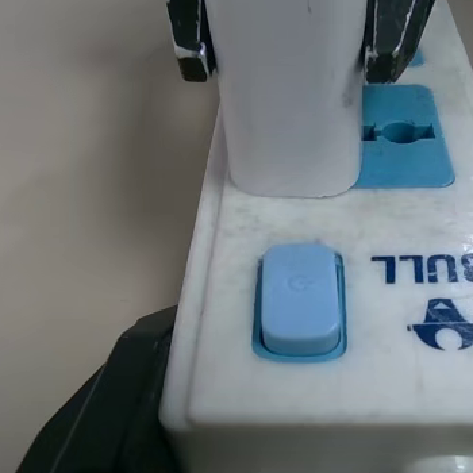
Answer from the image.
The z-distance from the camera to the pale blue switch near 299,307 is 7.4 cm.
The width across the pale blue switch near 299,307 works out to 1.1 cm.
